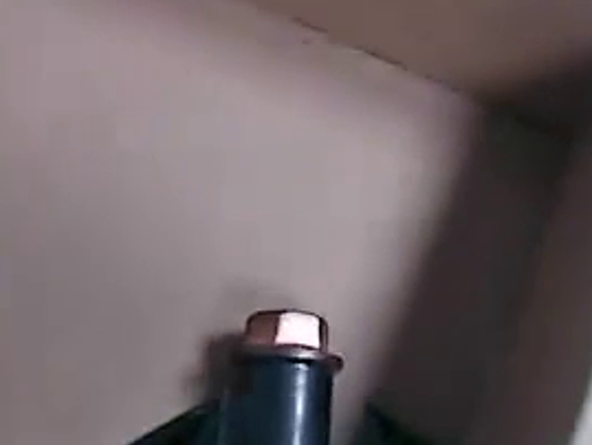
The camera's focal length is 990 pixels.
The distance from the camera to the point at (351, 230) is 204 mm.
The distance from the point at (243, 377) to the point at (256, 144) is 56 mm.
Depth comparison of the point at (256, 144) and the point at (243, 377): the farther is the point at (256, 144).
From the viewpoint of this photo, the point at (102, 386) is 187 mm away.
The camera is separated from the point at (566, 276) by 176 mm.
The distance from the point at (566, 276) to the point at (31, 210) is 104 mm.
